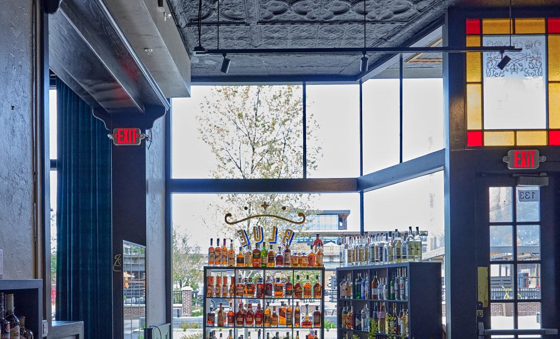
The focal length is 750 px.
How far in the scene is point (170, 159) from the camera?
10.5 m

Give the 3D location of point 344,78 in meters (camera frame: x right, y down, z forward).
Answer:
(0.89, -1.23, 10.26)

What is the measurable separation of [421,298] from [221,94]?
4371 mm

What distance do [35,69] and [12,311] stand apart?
1.86 meters

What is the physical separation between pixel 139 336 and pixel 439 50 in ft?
14.9

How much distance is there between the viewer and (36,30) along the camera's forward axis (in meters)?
4.57

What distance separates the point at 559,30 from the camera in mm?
7468

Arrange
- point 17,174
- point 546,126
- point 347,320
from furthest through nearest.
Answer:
point 347,320 > point 546,126 > point 17,174

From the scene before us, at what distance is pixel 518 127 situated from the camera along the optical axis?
24.4ft

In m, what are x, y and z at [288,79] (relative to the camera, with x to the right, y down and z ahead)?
(0.14, -1.23, 10.40)

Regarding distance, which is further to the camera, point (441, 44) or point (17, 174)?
point (441, 44)

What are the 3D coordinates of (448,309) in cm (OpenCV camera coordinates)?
(170, 143, 740)

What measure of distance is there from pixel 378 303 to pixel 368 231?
3.11 ft

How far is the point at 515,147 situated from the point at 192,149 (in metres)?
4.77

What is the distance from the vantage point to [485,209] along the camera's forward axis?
7.45 meters

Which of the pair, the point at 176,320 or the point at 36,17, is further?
the point at 176,320

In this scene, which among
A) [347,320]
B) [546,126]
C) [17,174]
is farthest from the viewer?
[347,320]

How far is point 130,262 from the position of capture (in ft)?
27.2

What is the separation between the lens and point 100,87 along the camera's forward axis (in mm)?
7398

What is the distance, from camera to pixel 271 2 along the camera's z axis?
7714 mm

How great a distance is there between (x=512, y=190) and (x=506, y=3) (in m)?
1.93

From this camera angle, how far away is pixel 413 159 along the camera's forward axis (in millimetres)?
8828

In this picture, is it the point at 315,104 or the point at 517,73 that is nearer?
the point at 517,73
